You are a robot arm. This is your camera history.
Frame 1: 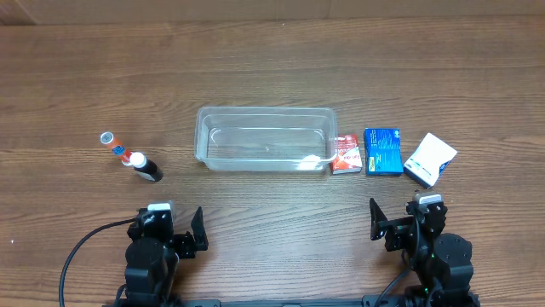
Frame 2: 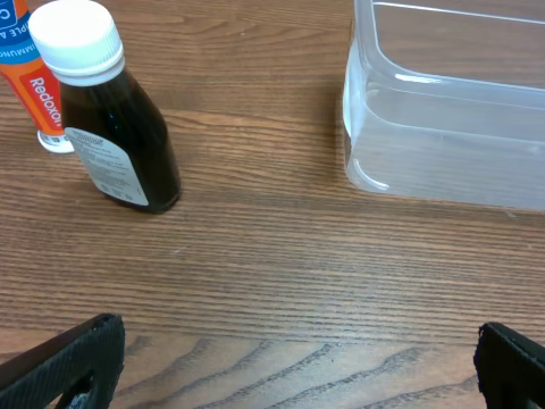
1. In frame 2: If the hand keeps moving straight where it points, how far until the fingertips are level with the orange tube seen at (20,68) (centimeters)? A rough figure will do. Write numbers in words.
thirteen centimetres
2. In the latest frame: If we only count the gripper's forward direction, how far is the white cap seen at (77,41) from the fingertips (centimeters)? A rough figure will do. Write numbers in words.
eight centimetres
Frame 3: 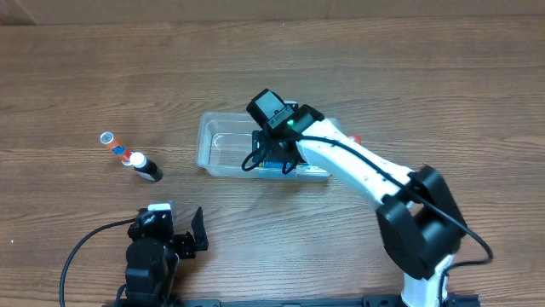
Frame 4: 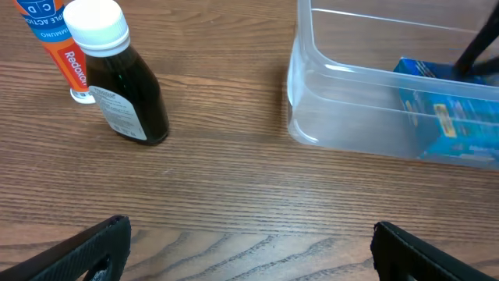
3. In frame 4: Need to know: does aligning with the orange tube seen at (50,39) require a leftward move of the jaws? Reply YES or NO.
YES
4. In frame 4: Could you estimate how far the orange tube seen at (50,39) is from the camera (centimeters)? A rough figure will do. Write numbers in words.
nineteen centimetres
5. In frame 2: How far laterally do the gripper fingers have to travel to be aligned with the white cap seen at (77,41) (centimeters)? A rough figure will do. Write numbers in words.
eight centimetres to the left
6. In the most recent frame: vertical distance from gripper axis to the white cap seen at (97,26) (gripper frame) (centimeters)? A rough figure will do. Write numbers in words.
seven centimetres up
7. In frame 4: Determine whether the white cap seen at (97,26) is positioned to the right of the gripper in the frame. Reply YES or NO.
NO
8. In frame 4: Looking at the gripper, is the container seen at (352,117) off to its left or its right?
right
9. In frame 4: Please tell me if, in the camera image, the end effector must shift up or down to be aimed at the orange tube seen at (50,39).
up
